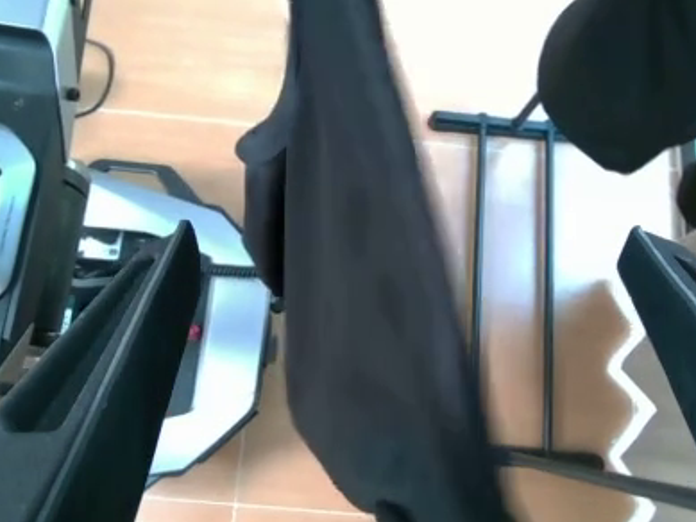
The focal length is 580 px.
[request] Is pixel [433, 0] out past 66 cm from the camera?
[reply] Yes.
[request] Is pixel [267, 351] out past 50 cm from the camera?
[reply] Yes.
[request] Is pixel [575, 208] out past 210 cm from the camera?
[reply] No.
